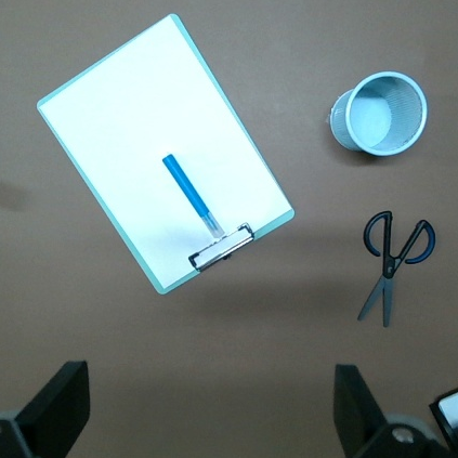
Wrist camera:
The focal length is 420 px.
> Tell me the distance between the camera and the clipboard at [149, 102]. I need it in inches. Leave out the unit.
21.8
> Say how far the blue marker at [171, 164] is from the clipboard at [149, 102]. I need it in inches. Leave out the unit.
3.4
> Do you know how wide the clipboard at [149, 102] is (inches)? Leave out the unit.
8.7
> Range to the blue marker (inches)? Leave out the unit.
21.7
